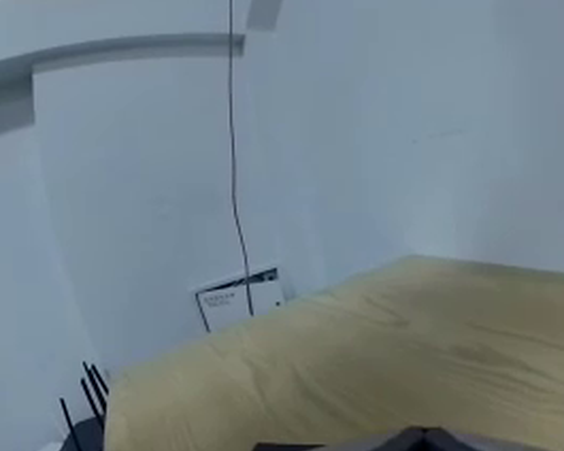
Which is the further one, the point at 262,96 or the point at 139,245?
the point at 262,96

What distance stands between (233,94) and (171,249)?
0.53 m

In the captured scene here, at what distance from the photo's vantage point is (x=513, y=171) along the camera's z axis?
41.0cm

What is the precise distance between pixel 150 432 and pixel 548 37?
0.67 meters

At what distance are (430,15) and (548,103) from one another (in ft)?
0.93

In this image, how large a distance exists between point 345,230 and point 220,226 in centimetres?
42.2

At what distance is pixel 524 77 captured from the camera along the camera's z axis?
365 millimetres

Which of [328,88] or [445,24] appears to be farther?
[328,88]

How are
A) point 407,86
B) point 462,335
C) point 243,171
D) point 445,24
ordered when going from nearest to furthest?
point 462,335 → point 445,24 → point 407,86 → point 243,171

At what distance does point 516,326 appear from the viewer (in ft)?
0.88

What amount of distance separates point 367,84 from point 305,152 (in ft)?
1.15

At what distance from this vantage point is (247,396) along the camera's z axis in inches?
12.13

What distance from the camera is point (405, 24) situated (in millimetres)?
563

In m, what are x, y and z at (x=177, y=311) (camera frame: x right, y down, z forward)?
(-0.337, 0.259, 1.053)

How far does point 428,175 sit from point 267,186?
65.9 cm

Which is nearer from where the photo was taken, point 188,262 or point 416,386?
point 416,386

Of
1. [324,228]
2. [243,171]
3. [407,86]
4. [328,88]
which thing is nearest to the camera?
[407,86]

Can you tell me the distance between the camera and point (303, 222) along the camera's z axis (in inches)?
44.03

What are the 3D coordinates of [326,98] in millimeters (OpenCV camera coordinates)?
(102, -339, 859)

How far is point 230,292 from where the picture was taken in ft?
3.49

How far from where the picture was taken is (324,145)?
0.91 meters

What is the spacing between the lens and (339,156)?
0.86 metres

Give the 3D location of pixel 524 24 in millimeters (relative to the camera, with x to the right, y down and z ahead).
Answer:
(314, -316, 346)
